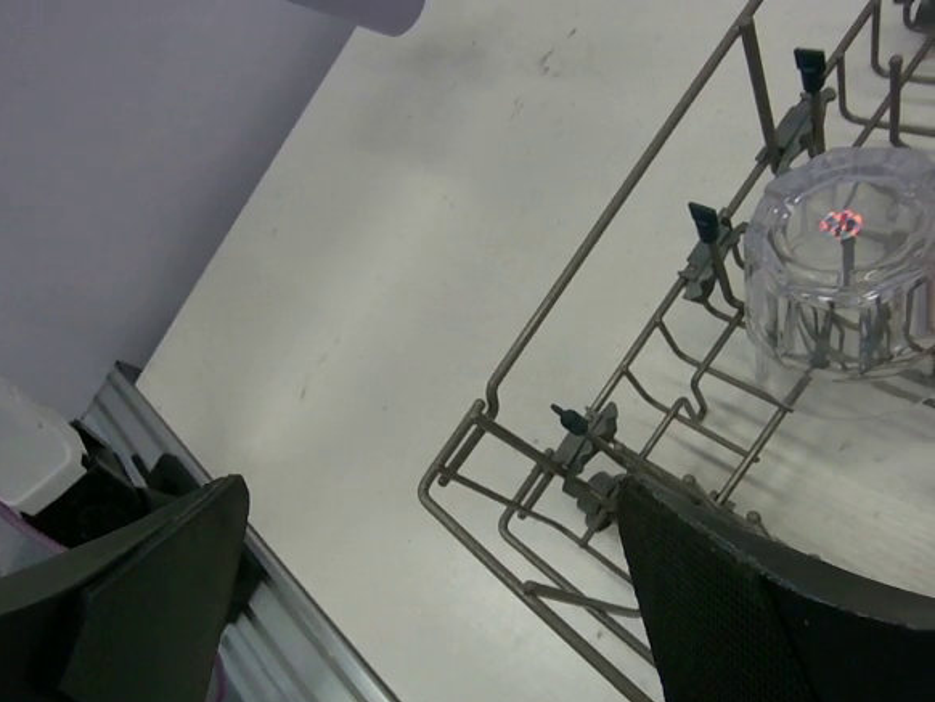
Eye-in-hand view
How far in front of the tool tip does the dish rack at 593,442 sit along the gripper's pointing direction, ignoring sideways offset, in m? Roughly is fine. 0.09 m
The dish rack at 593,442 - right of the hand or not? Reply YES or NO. YES
